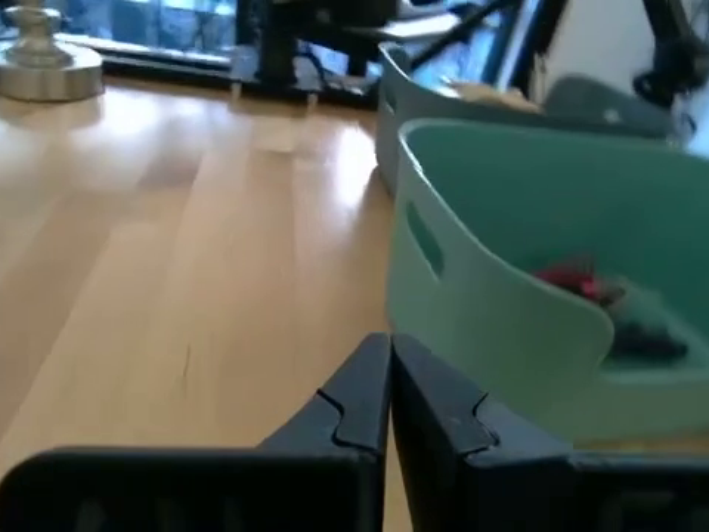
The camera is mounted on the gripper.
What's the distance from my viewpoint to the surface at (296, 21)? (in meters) It's roughly 0.638 meters from the lens.
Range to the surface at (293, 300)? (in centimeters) About 33.1 centimeters.
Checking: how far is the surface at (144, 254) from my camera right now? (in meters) Around 0.341 meters.
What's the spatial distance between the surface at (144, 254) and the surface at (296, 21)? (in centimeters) It comes to 44.3 centimeters.
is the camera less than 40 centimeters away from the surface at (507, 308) yes
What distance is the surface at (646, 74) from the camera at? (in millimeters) Close to 774 millimeters.
